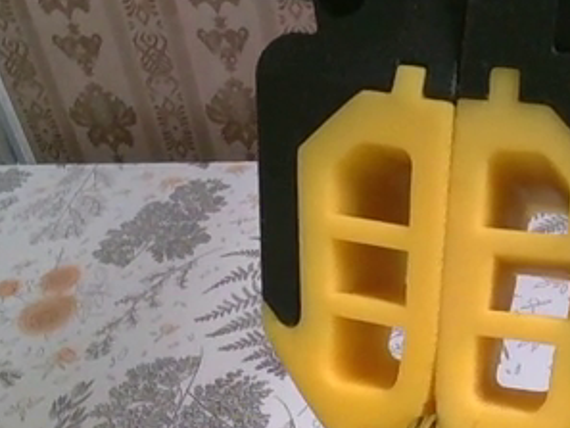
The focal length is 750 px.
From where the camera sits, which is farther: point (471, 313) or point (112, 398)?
point (112, 398)

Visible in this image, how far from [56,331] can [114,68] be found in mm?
306

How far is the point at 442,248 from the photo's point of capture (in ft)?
0.302

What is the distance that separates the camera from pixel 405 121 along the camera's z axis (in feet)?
0.296

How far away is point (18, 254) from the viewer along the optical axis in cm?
63.3

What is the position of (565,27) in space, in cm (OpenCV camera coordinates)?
(3.2, -2.1, 8.2)

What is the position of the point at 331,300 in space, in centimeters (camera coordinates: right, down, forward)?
(0.6, 1.2, 10.1)

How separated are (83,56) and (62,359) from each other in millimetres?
346

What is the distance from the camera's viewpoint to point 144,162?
2.647 ft

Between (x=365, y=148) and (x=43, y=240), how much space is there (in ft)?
1.922

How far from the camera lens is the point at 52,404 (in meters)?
0.478

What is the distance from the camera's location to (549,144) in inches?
3.29

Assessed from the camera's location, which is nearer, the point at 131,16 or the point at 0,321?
the point at 0,321

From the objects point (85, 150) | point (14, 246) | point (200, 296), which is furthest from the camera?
point (85, 150)

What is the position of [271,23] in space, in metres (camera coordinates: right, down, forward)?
(-0.009, -0.168, 0.683)

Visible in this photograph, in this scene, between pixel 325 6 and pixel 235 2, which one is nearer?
pixel 325 6

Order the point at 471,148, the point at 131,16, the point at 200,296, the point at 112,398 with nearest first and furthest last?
the point at 471,148 < the point at 112,398 < the point at 200,296 < the point at 131,16

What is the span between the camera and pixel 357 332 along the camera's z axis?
0.106 metres

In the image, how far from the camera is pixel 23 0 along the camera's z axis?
73.8 cm

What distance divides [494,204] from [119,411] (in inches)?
15.99

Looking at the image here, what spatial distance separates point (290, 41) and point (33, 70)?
2.394 feet

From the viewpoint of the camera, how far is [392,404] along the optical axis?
0.100m

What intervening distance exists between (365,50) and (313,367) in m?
0.043
